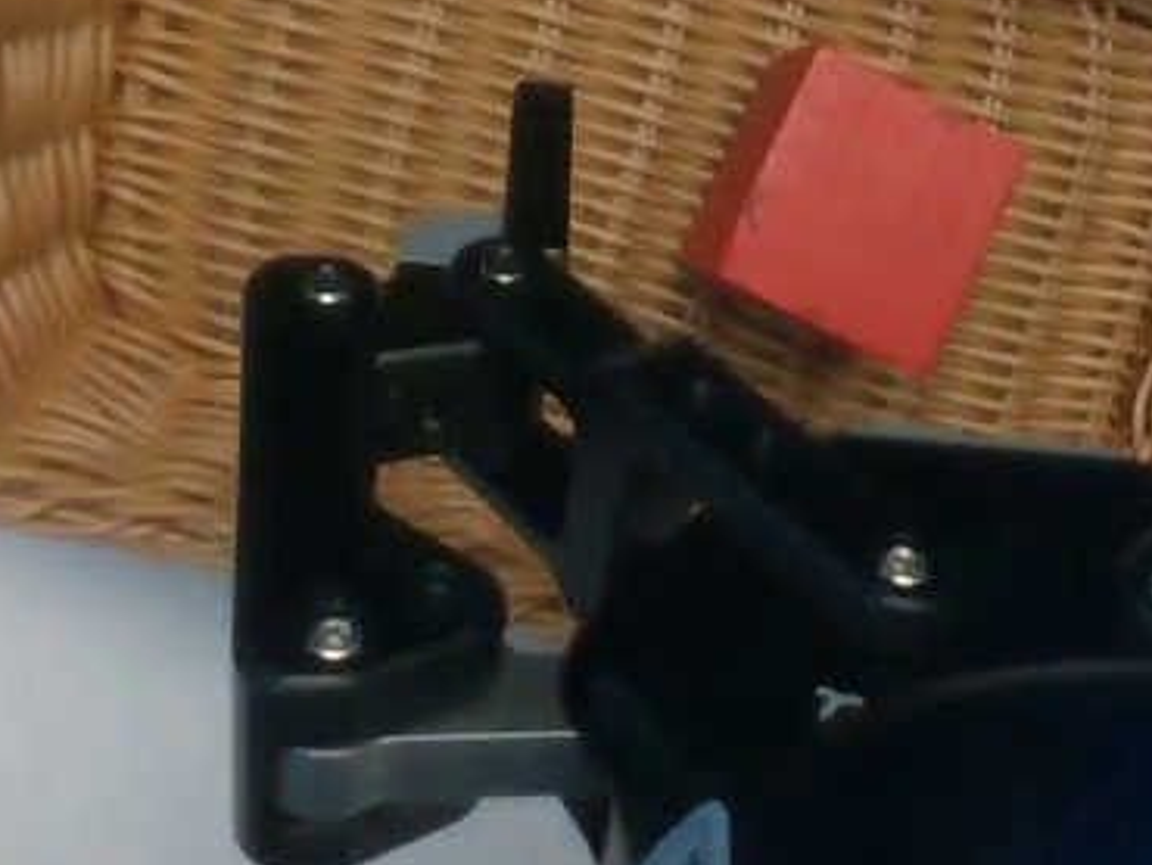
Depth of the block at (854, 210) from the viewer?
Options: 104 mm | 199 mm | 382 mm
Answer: 382 mm
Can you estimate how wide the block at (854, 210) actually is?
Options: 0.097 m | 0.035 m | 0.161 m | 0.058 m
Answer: 0.058 m
